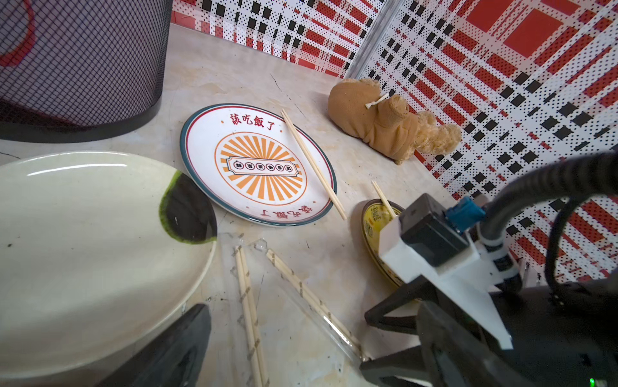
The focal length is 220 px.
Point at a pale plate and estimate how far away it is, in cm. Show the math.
Location: (84, 250)
Edges: (108, 152), (108, 355)
Span in pixels = 355 − 152 = 203 px
Actual span ≈ 14.8 cm
Depth = focal length × actual span ÷ span in pixels = 220 × 14.8 ÷ 203 = 16.0 cm
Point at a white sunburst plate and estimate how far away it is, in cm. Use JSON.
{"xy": [200, 147], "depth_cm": 24.8}
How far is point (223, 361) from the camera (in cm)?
15.3
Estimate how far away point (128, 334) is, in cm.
13.0
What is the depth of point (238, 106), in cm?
31.7
